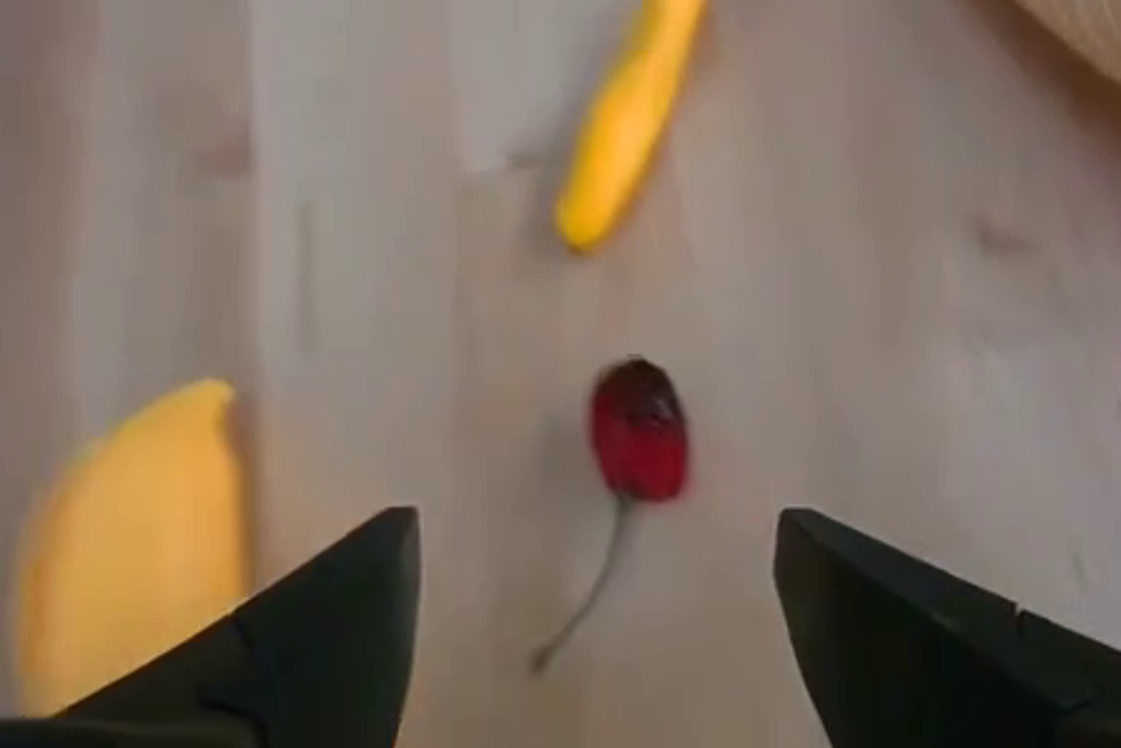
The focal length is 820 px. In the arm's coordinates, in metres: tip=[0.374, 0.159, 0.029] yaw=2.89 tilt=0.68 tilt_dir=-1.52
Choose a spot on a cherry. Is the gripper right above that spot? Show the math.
Cherry: pixel (638, 432)
Spot straight below the gripper: (647, 566)
Error right in the picture ≈ 0.000 m
Error up in the picture ≈ 0.021 m
Picture right, in the arm's axes = (cos(yaw), sin(yaw)) = (cos(2.89), sin(2.89)) = (-0.969, 0.249)
Picture up, in the arm's axes = (-sin(yaw), cos(yaw)) = (-0.249, -0.969)
Move = error right × picture right + error up × picture up = 0.000 × (-0.969, 0.249) + 0.021 × (-0.249, -0.969) = (-0.005, -0.020) m
New position = tip + move = (0.374, 0.159) + (-0.005, -0.020) = (0.369, 0.139) m
Distance to move = √((-0.005)² + (-0.020)²) = 0.021 m
Lined up (within 0.02 m)? 0.021 ≥ 0.02, so no
